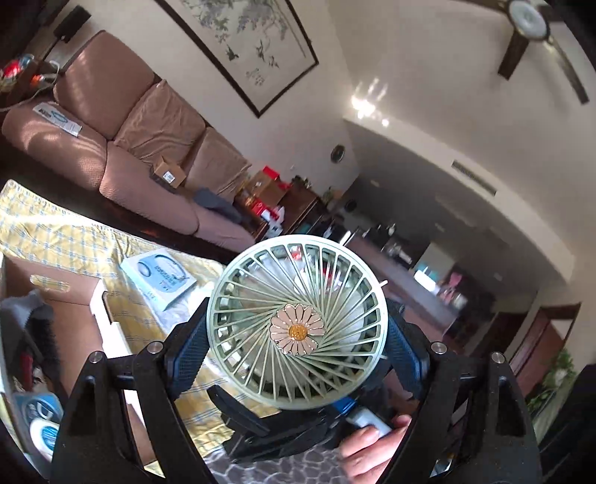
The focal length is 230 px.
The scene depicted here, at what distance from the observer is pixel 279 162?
8.674ft

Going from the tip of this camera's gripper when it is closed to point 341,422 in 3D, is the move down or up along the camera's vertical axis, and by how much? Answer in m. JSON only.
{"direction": "down", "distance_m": 0.111}

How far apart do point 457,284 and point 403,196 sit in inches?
80.01

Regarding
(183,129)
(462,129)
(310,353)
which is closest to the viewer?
(310,353)

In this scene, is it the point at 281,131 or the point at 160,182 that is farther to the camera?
the point at 281,131

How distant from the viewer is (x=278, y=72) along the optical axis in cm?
179.1

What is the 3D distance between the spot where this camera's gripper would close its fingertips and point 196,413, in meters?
0.282

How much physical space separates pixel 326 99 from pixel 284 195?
1366 millimetres

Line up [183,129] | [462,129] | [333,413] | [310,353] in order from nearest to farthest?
[310,353], [333,413], [183,129], [462,129]

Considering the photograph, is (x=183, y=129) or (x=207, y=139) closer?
(x=183, y=129)

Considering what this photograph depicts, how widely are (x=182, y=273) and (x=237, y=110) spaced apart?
1797 mm

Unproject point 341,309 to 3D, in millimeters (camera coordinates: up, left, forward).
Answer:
(-30, -19, 94)

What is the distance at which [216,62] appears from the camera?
4.417 ft

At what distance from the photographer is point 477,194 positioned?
6.846 feet

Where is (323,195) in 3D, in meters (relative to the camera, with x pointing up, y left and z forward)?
(0.679, -0.412, 3.441)

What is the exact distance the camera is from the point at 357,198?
14.825 ft

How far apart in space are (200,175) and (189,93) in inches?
27.28

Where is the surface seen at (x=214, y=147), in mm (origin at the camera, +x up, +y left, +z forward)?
(713, 636, 1598)

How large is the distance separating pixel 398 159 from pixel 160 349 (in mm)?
3360

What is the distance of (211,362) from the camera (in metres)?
0.374

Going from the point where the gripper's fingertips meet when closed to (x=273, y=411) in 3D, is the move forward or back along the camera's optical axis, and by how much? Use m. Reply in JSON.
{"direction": "forward", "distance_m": 0.227}

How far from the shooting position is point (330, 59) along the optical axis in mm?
2048

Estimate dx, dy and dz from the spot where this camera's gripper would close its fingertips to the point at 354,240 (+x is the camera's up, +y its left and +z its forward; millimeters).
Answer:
(26, -657, 2406)

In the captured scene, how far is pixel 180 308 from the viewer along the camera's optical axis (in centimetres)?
44.8

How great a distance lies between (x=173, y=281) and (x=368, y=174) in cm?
400.4

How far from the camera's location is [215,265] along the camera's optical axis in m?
0.807
